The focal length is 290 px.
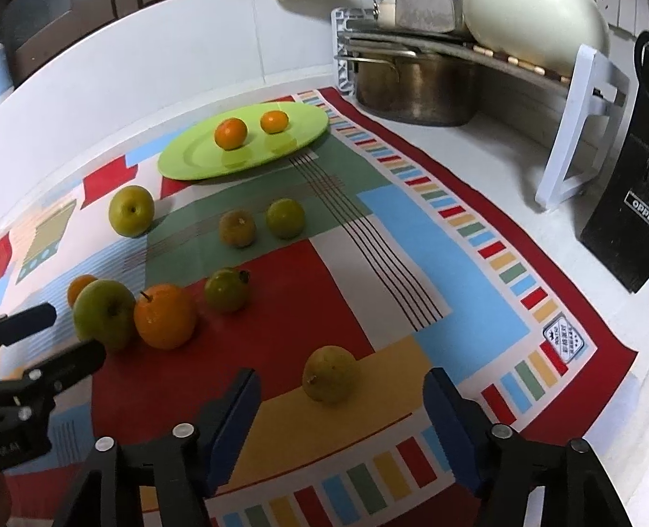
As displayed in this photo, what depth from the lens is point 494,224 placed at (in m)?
0.21

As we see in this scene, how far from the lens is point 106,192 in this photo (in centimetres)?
33.0

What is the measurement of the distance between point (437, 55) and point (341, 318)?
329mm

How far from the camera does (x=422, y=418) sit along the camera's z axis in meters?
0.12

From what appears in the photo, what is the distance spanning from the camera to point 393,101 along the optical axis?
343 millimetres

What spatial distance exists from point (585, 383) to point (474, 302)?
0.318 ft

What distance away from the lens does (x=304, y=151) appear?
31.1cm

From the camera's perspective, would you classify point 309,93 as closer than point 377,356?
No

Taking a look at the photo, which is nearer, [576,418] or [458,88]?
[576,418]

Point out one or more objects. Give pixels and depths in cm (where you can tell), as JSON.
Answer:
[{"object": "cream pot", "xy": [533, 12]}, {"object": "black knife block", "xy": [648, 212]}, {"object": "green plate", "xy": [194, 160], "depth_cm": 32.6}, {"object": "steel pot", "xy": [415, 87], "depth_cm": 31.6}, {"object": "white rack", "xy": [573, 155]}, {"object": "small yellow-green fruit", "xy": [330, 375], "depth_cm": 12.4}]

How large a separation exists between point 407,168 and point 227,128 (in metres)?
0.21

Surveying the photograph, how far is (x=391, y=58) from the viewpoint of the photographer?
0.967ft

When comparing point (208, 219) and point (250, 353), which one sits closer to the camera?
point (250, 353)

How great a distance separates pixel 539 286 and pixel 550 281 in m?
0.01

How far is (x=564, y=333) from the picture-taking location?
142 mm

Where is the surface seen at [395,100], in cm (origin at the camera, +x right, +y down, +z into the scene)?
(9.1, -22.0, 34.1)

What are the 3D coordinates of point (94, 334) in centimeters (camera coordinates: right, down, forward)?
(-14.1, 3.8, 13.4)

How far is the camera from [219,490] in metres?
0.10
